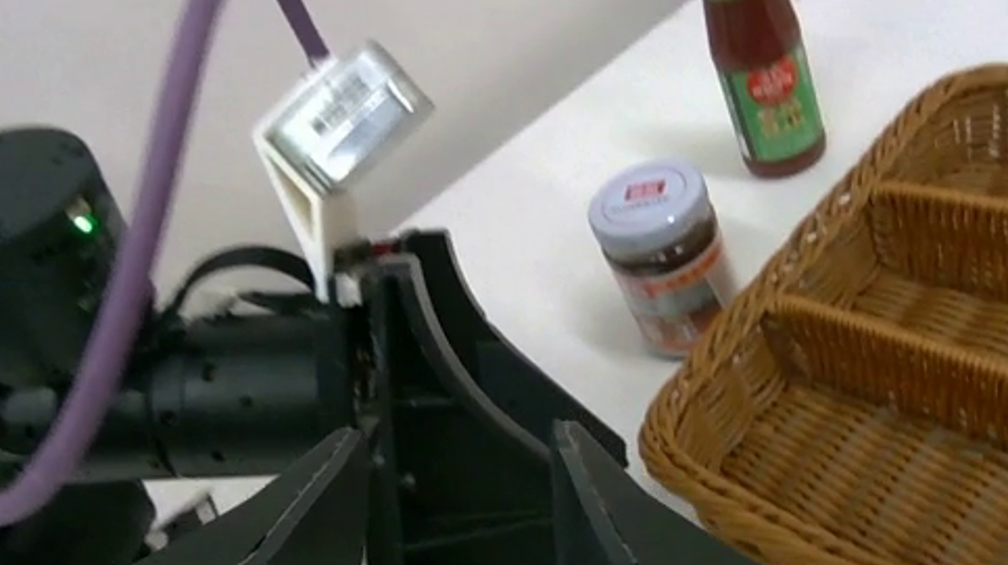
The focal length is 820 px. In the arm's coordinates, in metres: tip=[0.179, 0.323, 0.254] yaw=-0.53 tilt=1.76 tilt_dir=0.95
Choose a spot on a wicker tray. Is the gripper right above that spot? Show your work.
Wicker tray: at (921, 397)
Spot straight below the gripper: below the picture
Error right in the picture ≈ 0.117 m
Error up in the picture ≈ 0.152 m
Picture right, in the arm's axes = (cos(yaw), sin(yaw)) = (cos(-0.53), sin(-0.53)) = (0.863, -0.506)
Picture up, in the arm's axes = (-sin(yaw), cos(yaw)) = (0.506, 0.863)
Move = error right · picture right + error up · picture up = 0.117 · (0.863, -0.506) + 0.152 · (0.506, 0.863) = (0.178, 0.072) m
New position = tip + move = (0.179, 0.323) + (0.178, 0.072) = (0.357, 0.395) m
Length of the move = √(0.178² + 0.072²) = 0.192 m
Lined up (within 0.02 m)? 0.192 ≥ 0.02, so no
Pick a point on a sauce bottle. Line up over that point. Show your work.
Sauce bottle: at (758, 48)
Spot straight below the gripper: below the picture
Error right in the picture ≈ 0.125 m
Error up in the picture ≈ 0.371 m
Picture right, in the arm's axes = (cos(yaw), sin(yaw)) = (cos(-0.53), sin(-0.53)) = (0.863, -0.506)
Picture up, in the arm's axes = (-sin(yaw), cos(yaw)) = (0.506, 0.863)
Move = error right · picture right + error up · picture up = 0.125 · (0.863, -0.506) + 0.371 · (0.506, 0.863) = (0.296, 0.257) m
New position = tip + move = (0.179, 0.323) + (0.296, 0.257) = (0.475, 0.580) m
Length of the move = √(0.296² + 0.257²) = 0.392 m
Lined up before moving (within 0.02 m)? 0.392 ≥ 0.02, so no
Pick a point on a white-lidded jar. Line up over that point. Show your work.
White-lidded jar: at (652, 215)
Spot straight below the gripper: below the picture
Error right in the picture ≈ 0.037 m
Error up in the picture ≈ 0.253 m
Picture right, in the arm's axes = (cos(yaw), sin(yaw)) = (cos(-0.53), sin(-0.53)) = (0.863, -0.506)
Picture up, in the arm's axes = (-sin(yaw), cos(yaw)) = (0.506, 0.863)
Move = error right · picture right + error up · picture up = 0.037 · (0.863, -0.506) + 0.253 · (0.506, 0.863) = (0.160, 0.200) m
New position = tip + move = (0.179, 0.323) + (0.160, 0.200) = (0.339, 0.523) m
Length of the move = √(0.160² + 0.200²) = 0.256 m
Lined up before moving (within 0.02 m)? 0.256 ≥ 0.02, so no
